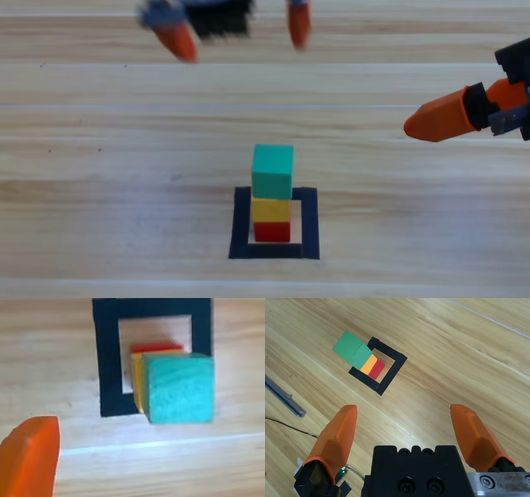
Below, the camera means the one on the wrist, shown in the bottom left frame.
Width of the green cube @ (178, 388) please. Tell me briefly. About 42 mm, judging by the image.
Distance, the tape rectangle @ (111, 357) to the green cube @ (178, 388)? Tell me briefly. About 125 mm, straight-line.
